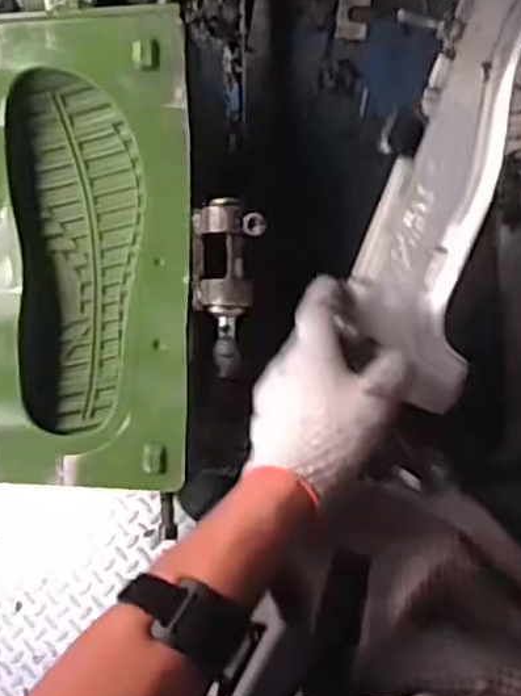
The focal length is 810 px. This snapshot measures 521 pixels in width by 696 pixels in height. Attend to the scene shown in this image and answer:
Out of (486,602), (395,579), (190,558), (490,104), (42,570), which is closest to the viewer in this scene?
(190,558)

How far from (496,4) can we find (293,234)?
0.27 m

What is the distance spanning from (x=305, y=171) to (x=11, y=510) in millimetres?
1115

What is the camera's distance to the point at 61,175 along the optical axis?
0.61 m

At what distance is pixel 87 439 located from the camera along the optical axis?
59.2cm

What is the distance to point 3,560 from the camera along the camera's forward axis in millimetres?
1603

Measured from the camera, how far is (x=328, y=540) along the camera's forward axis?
2.595 ft

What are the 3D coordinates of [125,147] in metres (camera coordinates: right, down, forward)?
(-0.101, -0.150, 0.607)

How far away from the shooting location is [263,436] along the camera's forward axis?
1.625 ft

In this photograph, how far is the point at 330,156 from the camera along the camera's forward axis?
73.6 centimetres

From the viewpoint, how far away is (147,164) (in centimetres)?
58.3

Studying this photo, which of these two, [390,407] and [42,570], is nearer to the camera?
[390,407]

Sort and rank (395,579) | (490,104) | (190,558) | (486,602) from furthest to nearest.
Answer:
(395,579)
(486,602)
(490,104)
(190,558)

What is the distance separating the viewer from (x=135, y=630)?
416mm

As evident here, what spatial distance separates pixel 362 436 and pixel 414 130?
22.5cm

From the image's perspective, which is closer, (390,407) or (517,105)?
(390,407)

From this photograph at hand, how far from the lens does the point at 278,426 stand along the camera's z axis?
1.591 ft

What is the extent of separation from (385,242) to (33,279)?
26.2 centimetres

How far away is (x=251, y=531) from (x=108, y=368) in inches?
9.05

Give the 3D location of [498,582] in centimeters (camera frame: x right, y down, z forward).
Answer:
(19.4, 19.2, 65.7)

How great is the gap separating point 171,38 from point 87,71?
0.06m

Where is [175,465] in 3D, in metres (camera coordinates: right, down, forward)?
(-0.061, 0.084, 0.574)

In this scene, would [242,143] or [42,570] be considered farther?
[42,570]
